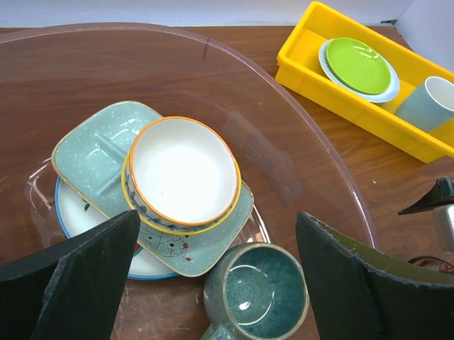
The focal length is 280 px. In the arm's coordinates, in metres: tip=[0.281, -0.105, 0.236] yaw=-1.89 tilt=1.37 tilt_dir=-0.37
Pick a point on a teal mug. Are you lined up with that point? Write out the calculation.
Teal mug: at (256, 297)
Spot straight below the gripper: (190, 271)
Gap right in the picture ≈ 0.086 m
Gap up in the picture ≈ -0.018 m
Picture right, in the arm's axes = (cos(yaw), sin(yaw)) = (cos(-1.89), sin(-1.89)) = (-0.314, -0.949)
Picture up, in the arm's axes = (-sin(yaw), cos(yaw)) = (0.949, -0.314)
Move = gap right × picture right + gap up × picture up = 0.086 × (-0.314, -0.949) + (-0.018) × (0.949, -0.314) = (-0.044, -0.076) m
Target = tip + move = (0.281, -0.105) + (-0.044, -0.076) = (0.237, -0.181) m
Length of the move = √((-0.044)² + (-0.076)²) = 0.088 m
Lined up (within 0.02 m)? 0.088 ≥ 0.02, so no
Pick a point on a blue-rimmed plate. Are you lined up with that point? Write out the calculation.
Blue-rimmed plate: at (78, 217)
Spot straight below the gripper: (190, 271)
Gap right in the picture ≈ -0.120 m
Gap up in the picture ≈ 0.050 m
Picture right, in the arm's axes = (cos(yaw), sin(yaw)) = (cos(-1.89), sin(-1.89)) = (-0.314, -0.949)
Picture up, in the arm's axes = (-sin(yaw), cos(yaw)) = (0.949, -0.314)
Move = gap right × picture right + gap up × picture up = -0.120 × (-0.314, -0.949) + 0.050 × (0.949, -0.314) = (0.085, 0.098) m
Target = tip + move = (0.281, -0.105) + (0.085, 0.098) = (0.366, -0.007) m
Length of the move = √(0.085² + 0.098²) = 0.130 m
Lined up (within 0.02 m)? 0.130 ≥ 0.02, so no
